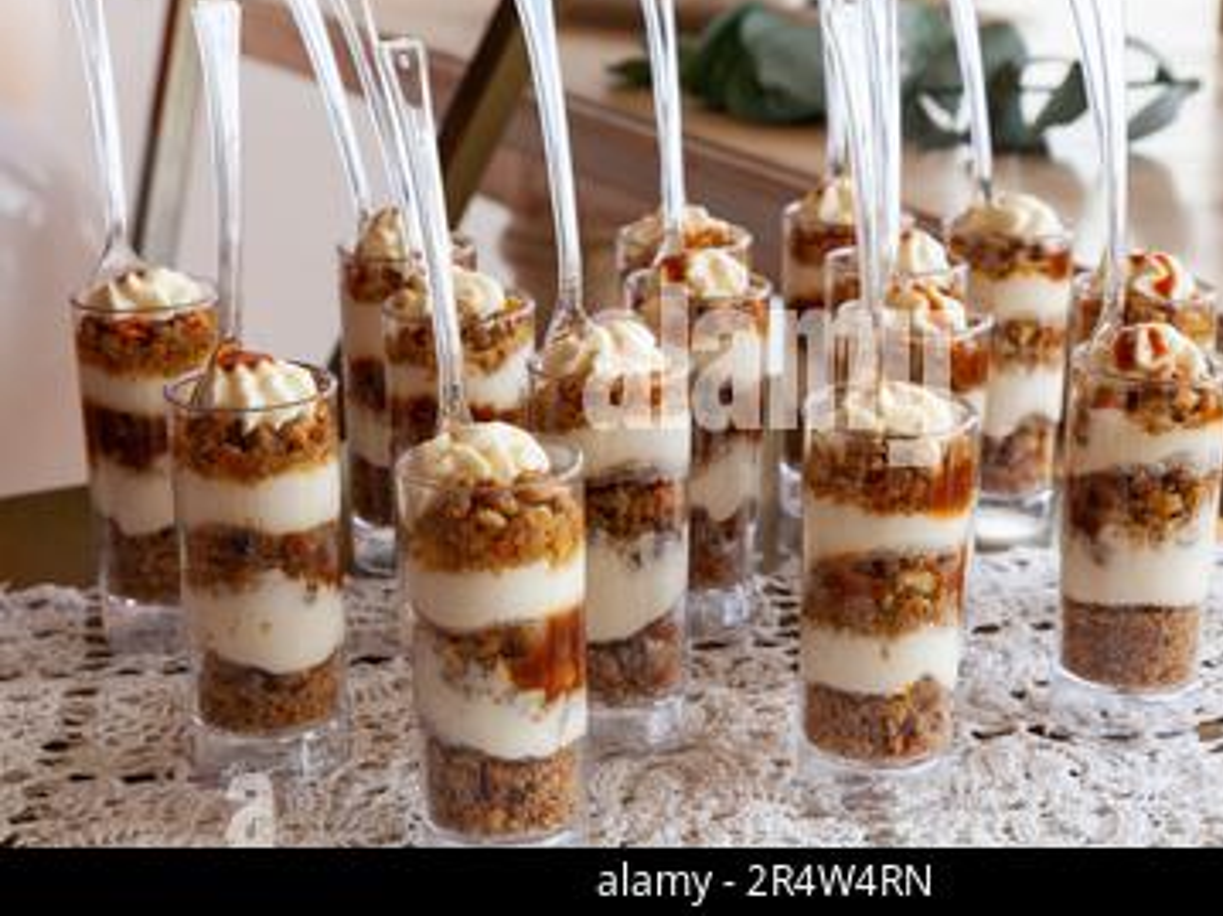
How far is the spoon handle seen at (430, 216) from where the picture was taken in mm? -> ~817 millimeters
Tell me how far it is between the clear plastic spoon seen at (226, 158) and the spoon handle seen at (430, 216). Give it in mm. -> ~56 millimeters
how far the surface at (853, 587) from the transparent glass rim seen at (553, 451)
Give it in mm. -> ~81 millimeters
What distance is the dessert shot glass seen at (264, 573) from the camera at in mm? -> ~853 millimeters
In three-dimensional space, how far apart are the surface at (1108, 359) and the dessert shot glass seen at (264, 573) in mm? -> ~215 millimeters
